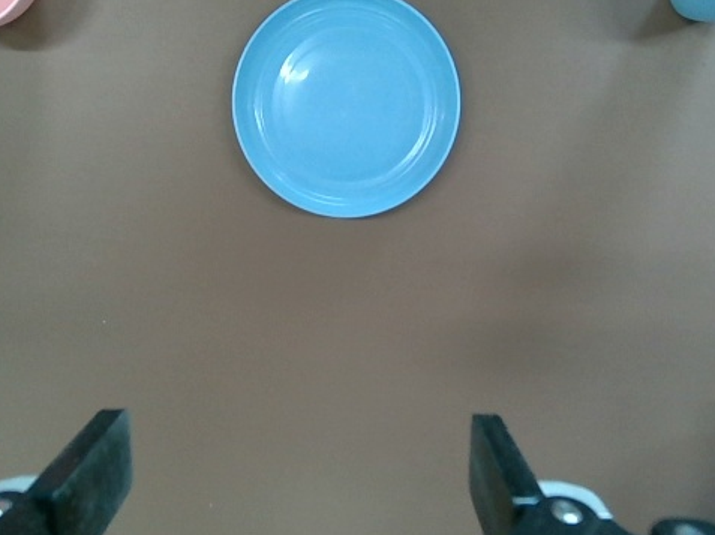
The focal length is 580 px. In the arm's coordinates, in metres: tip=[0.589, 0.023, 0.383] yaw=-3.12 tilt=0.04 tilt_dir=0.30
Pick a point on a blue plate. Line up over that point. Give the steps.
Blue plate: at (345, 83)
Where the gripper would land: (344, 228)
Offset right in the picture ≈ 0.003 m
Offset up in the picture ≈ 0.134 m
Picture right, in the arm's axes = (cos(yaw), sin(yaw)) = (cos(-3.12), sin(-3.12)) = (-1.000, -0.022)
Picture up, in the arm's axes = (-sin(yaw), cos(yaw)) = (0.022, -1.000)
Move = offset right × picture right + offset up × picture up = 0.003 × (-1.000, -0.022) + 0.134 × (0.022, -1.000) = (0.000, -0.134) m
Goal = tip + move = (0.589, 0.023) + (0.000, -0.134) = (0.589, -0.111) m
Distance to move = √(0.000² + (-0.134)²) = 0.134 m
Lined up before the move (within 0.02 m)? 0.134 ≥ 0.02, so no
